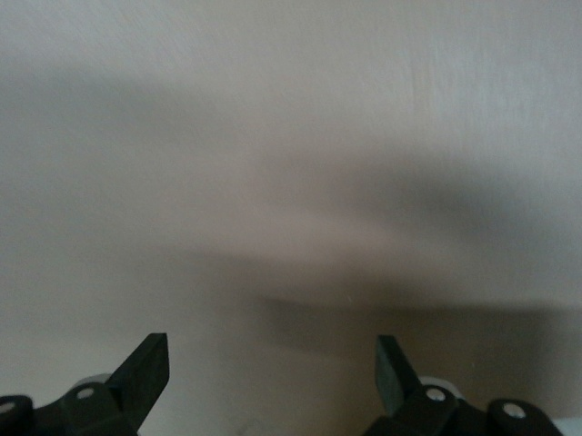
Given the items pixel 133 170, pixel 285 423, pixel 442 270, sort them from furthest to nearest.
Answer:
1. pixel 285 423
2. pixel 442 270
3. pixel 133 170

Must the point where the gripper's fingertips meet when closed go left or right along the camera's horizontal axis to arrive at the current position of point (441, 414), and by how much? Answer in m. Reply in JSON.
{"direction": "right", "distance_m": 0.051}

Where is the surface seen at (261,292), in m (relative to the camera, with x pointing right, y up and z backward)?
(-0.019, -0.040, -0.202)

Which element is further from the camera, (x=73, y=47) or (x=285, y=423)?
(x=285, y=423)

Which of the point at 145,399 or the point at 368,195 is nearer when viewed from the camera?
the point at 145,399

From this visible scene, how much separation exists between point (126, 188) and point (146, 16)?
0.266 ft

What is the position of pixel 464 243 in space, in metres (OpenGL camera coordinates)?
(0.094, -0.012, -0.194)

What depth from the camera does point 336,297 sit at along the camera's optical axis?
8.00 inches

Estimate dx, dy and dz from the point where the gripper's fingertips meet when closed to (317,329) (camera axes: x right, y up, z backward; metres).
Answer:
(0.025, -0.002, -0.046)

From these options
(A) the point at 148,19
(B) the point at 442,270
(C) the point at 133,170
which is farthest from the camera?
(B) the point at 442,270

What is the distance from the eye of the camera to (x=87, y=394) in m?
0.106

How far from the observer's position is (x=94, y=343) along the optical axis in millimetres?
212

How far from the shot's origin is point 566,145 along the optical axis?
0.177 m

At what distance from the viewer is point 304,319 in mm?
208

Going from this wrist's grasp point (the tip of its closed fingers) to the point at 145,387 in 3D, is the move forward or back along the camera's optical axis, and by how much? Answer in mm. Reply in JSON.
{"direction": "back", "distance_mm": 35}

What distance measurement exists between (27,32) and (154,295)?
14.1 centimetres

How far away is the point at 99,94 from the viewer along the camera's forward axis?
0.166 meters

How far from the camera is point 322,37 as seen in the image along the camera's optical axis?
6.28 inches

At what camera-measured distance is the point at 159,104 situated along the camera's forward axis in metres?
0.168

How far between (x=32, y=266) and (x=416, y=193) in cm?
21.4

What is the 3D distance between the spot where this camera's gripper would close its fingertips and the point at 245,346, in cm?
5.5

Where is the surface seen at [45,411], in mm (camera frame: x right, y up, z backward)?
(-76, -58, -106)

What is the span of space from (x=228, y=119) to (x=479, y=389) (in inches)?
8.94

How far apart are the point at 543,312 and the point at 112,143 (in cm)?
25.9

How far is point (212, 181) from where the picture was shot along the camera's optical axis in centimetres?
18.0

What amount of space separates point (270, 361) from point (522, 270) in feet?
0.517

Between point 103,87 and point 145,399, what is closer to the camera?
point 145,399
